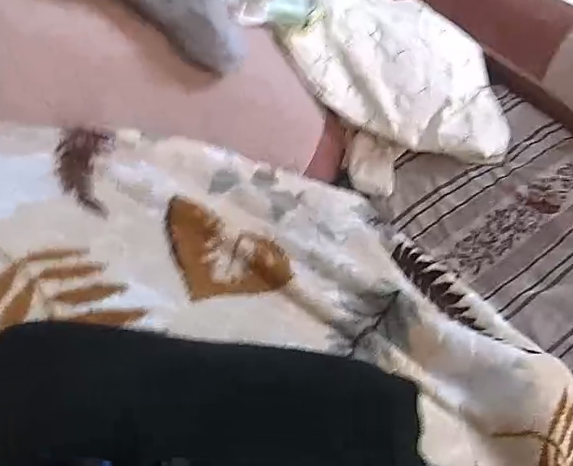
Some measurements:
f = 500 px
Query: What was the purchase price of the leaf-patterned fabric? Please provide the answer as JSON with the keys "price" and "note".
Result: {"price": null, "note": "The purchase price cannot be determined from the photo."}
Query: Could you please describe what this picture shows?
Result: The picture shows several fabrics lying close together, including a cream cloth with leaf designs, a plain pink surface, a crumpled whitish cloth and a striped textile, with a black object in the foreground.
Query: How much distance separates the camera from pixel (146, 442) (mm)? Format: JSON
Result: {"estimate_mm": 138}
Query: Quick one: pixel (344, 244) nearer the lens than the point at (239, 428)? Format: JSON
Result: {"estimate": false}
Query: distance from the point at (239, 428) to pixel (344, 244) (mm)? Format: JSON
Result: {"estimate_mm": 380}
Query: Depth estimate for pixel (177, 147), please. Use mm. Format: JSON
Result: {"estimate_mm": 514}
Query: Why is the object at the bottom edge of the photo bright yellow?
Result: It is black, not bright yellow.
